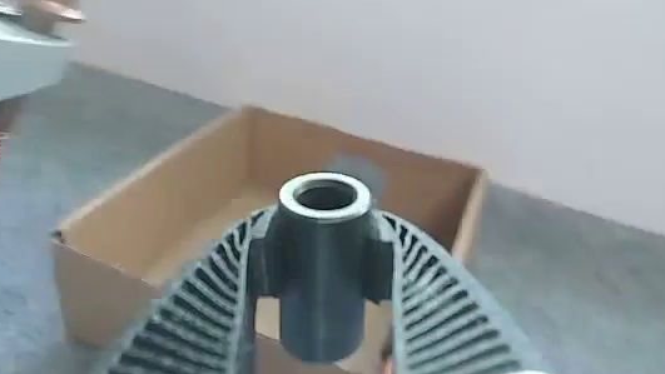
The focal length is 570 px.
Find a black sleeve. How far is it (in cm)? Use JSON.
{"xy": [322, 257], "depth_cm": 10.8}
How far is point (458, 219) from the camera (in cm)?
38.2
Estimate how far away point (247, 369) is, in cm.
9.0
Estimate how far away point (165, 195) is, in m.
0.335
